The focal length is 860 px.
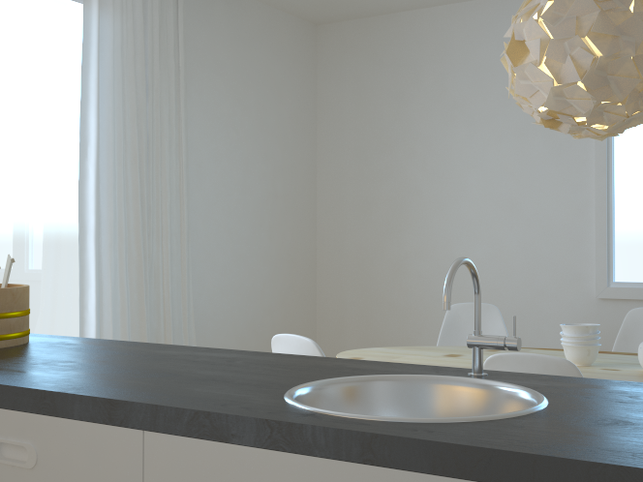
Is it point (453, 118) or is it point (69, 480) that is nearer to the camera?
point (69, 480)

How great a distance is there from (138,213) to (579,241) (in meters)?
2.47

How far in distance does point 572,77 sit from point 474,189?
2.33m

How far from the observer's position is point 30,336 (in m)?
2.23

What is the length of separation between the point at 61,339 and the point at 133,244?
6.86ft

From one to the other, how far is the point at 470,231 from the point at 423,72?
1.06 meters

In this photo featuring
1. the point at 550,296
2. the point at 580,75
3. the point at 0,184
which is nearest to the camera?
the point at 580,75

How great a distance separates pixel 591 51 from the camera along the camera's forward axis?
2886mm

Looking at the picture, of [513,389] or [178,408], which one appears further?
[513,389]

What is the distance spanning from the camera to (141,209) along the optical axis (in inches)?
168

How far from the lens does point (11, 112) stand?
3848 millimetres

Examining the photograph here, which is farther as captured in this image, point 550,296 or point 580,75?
point 550,296

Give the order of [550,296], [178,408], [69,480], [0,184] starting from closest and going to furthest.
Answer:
[178,408] < [69,480] < [0,184] < [550,296]

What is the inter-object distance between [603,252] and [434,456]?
4023 mm

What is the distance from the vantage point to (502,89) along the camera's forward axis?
16.9 ft

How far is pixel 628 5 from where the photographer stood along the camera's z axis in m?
2.89

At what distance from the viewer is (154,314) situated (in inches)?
172

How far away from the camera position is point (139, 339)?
4.22 metres

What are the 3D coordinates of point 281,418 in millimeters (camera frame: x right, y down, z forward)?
(-54, 240, 1161)

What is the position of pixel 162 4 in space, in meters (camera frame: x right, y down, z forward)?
(-0.83, -1.24, 4.47)

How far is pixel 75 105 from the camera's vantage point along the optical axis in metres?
4.16

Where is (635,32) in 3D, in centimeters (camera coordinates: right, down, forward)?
(106, -70, 287)

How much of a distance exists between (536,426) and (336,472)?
0.27 metres
